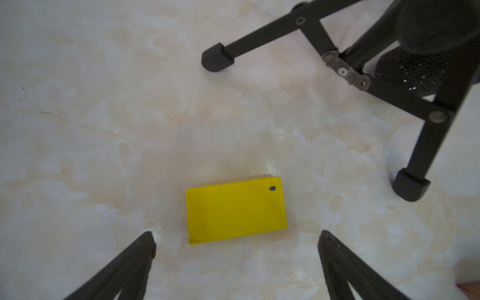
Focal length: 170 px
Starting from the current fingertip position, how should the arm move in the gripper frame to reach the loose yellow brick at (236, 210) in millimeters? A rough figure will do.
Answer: 1 mm left, 9 mm up, 13 mm forward
